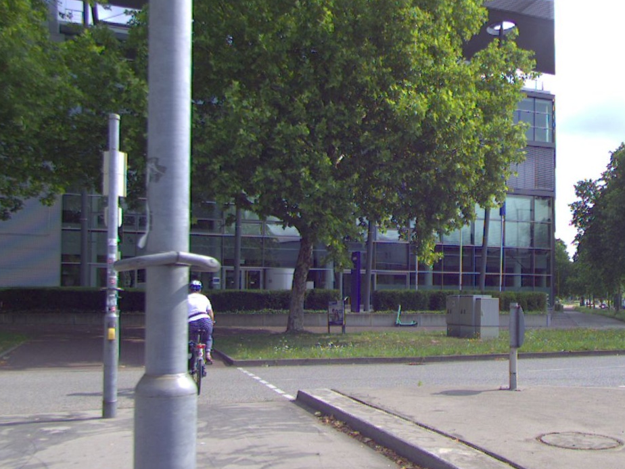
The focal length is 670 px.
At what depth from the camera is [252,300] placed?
11.4 meters

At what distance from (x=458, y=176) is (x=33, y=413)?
13916 millimetres

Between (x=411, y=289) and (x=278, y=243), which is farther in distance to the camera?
(x=278, y=243)

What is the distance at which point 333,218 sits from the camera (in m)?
22.7

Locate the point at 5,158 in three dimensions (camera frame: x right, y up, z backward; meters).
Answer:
(-8.53, 2.00, -19.95)

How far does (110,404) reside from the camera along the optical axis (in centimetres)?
988

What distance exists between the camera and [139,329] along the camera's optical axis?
24677 mm

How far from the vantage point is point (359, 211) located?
19.0 metres

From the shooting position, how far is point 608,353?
1765 cm

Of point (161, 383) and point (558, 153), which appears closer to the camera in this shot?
point (161, 383)

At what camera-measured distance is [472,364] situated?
15400 mm

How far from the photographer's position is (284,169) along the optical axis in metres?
21.2

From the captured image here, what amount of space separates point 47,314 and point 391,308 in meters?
15.3

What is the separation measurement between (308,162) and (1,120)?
7707mm

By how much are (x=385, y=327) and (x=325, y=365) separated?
12460 millimetres

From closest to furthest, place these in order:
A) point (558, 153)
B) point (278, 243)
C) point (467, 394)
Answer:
point (467, 394) < point (278, 243) < point (558, 153)

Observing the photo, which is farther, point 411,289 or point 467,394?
point 411,289

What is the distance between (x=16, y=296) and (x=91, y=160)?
290 inches

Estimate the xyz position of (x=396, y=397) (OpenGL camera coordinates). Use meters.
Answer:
(1.15, -2.15, -8.96)

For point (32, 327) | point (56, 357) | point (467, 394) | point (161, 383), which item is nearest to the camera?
point (467, 394)

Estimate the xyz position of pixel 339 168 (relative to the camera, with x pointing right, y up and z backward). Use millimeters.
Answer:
(836, 1843, -19633)

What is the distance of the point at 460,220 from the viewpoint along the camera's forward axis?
67.5ft

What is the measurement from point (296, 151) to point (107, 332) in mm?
9399
